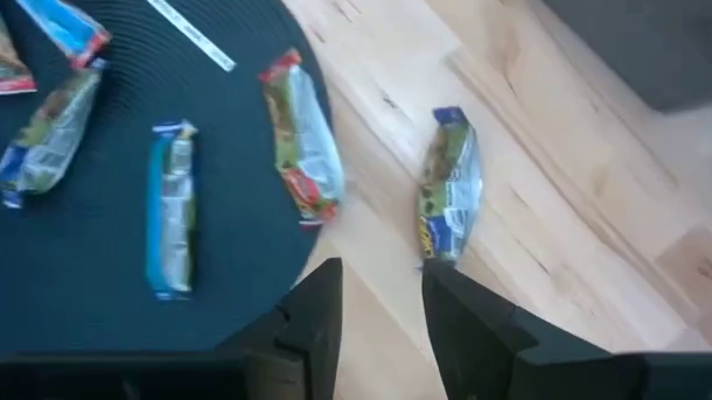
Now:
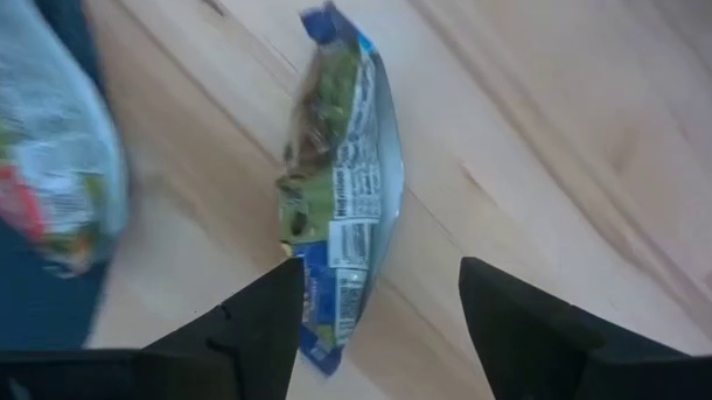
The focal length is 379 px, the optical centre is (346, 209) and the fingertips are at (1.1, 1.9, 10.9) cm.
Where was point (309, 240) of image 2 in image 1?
[435, 215]
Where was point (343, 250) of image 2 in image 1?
[453, 220]
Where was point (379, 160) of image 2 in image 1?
[469, 180]
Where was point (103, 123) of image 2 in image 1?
[336, 154]
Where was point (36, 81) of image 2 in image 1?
[314, 132]
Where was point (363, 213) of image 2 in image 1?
[460, 205]
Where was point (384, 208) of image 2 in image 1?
[471, 203]
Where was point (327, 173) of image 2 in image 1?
[443, 184]
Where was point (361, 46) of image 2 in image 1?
[469, 126]
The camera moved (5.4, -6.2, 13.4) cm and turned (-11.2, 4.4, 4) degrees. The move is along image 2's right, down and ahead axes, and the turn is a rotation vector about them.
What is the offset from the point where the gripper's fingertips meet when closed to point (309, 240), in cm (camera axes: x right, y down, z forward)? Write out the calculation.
Same point in image 1: (435, 215)
Lens distortion: small
With the camera's turn undone = (435, 215) rotated by (11.2, -4.4, -4) degrees = (404, 135)
Disparity in y = 135 - 240 = -105 px
Pixels from centre = 135 - 209 = -74 px
Depth = (focal length · move down - pixels from centre · move ahead) / disparity = (379 · (-6.2) - (-74) · 13.4) / (-105) = (-2349.8 - (-991.6)) / (-105) = -1358.2 / (-105) = 12.9 cm
Right of the camera = (x - centre x) · depth / focal length = (309 - 346) · 12.9 / 379 = -1.3 cm
Down from the camera = (y - centre y) · depth / focal length = (240 - 209) · 12.9 / 379 = 1.1 cm
Offset = (right, down, depth) - fingertips = (-1.3, 1.1, 12.9) - (1.1, 1.9, 10.9) = (-2.4, -0.8, 2.0) cm
Between the fingers? no
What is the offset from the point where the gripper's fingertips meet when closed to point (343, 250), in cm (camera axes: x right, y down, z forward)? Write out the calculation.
Same point in image 1: (453, 220)
Lens distortion: small
With the camera's turn undone = (453, 220) rotated by (11.2, -4.4, -4) degrees = (421, 139)
Disparity in y = 139 - 250 = -111 px
Pixels from centre = 139 - 209 = -70 px
Depth = (focal length · move down - pixels from centre · move ahead) / disparity = (379 · (-6.2) - (-70) · 13.4) / (-111) = (-2349.8 - (-938)) / (-111) = -1411.8 / (-111) = 12.7 cm
Right of the camera = (x - centre x) · depth / focal length = (343 - 346) · 12.7 / 379 = -0.1 cm
Down from the camera = (y - centre y) · depth / focal length = (250 - 209) · 12.7 / 379 = 1.4 cm
Offset = (right, down, depth) - fingertips = (-0.1, 1.4, 12.7) - (1.1, 1.9, 10.9) = (-1.2, -0.5, 1.8) cm
Between the fingers? no
